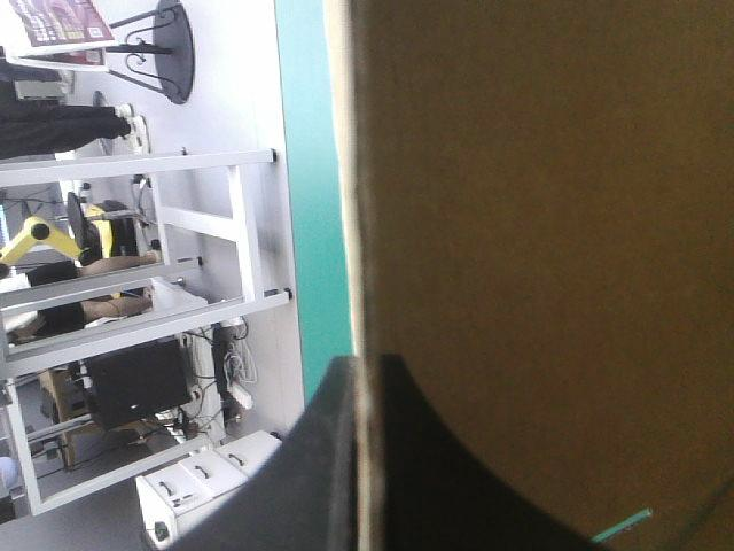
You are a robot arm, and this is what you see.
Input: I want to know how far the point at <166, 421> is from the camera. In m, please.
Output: Close to 3.796 m.
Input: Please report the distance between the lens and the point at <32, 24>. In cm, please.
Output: The point at <32, 24> sits about 252.0 cm away.
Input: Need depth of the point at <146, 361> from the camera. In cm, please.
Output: Roughly 320.3 cm from the viewpoint.
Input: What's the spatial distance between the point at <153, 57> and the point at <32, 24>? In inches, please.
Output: roughly 31.7 in
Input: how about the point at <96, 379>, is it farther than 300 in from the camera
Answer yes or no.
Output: No
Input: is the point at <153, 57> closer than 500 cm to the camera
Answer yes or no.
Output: Yes
